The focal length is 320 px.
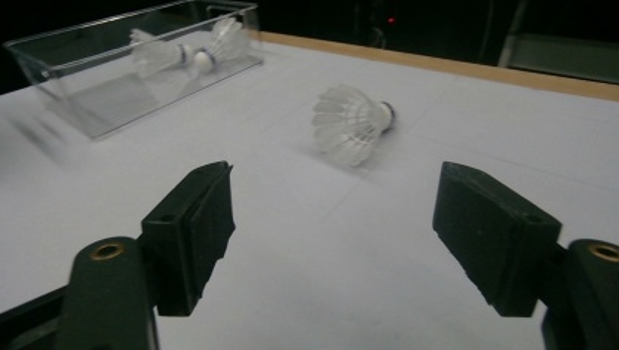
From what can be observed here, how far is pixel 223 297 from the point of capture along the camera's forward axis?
0.583 feet

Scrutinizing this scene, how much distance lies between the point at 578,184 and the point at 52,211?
1.269 feet

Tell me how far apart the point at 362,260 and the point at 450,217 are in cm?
10.5

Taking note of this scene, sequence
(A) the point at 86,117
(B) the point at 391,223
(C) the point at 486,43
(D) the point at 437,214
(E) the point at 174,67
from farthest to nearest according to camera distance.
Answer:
(C) the point at 486,43 > (E) the point at 174,67 > (A) the point at 86,117 > (B) the point at 391,223 > (D) the point at 437,214

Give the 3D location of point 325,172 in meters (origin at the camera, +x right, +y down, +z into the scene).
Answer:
(0.013, -0.002, 0.257)

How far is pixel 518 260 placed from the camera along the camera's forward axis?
7.0 centimetres

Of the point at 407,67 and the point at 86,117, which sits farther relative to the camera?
the point at 407,67

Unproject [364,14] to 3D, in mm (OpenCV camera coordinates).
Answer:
(298, -873, 1742)

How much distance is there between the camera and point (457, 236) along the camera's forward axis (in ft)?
0.293

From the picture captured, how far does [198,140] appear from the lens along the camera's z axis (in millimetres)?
309

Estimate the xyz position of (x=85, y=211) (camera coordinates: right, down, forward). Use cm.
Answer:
(-16.9, 2.7, 24.1)

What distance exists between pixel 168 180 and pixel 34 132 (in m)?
0.204

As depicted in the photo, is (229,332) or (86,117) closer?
(229,332)

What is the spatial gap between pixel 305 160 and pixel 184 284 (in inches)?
8.11

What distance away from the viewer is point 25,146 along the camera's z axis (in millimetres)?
323

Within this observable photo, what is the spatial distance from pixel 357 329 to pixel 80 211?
21.9cm

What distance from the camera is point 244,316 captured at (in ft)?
0.550

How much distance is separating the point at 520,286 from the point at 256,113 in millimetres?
306

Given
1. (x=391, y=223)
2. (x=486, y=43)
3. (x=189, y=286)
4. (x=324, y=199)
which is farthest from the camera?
(x=486, y=43)

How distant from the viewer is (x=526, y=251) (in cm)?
6.9

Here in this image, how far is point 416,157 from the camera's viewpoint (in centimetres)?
26.3

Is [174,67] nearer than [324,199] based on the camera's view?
No

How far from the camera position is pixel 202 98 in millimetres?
382
